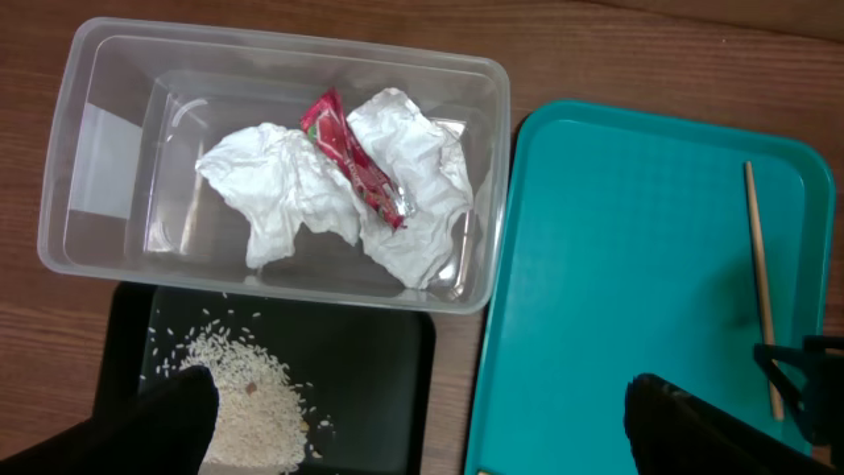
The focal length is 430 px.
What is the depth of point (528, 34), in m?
0.423
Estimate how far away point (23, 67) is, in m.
0.411
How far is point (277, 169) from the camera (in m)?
0.380
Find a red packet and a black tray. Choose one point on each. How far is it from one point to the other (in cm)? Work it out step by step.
Red packet: pixel (326, 129), depth ≈ 36.3 cm
Black tray: pixel (356, 350), depth ≈ 39.2 cm
Offset across the image ≈ 19.5 cm
Depth offset = 39.2 − 36.3 = 2.9 cm
Distance = √(offset across the image² + depth offset²) = √(19.5² + 2.9²) = 19.7 cm
